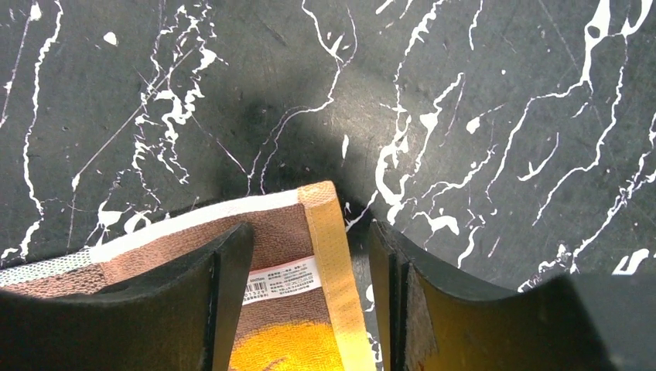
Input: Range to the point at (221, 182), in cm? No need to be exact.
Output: About 15 cm from the camera.
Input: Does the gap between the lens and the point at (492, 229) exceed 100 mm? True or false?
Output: True
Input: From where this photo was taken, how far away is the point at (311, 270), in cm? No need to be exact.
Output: 16 cm or so.
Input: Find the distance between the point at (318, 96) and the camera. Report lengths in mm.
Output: Maybe 142 mm.
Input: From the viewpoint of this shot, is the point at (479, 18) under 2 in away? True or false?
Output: False
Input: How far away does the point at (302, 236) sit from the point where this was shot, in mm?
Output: I'd say 153 mm.
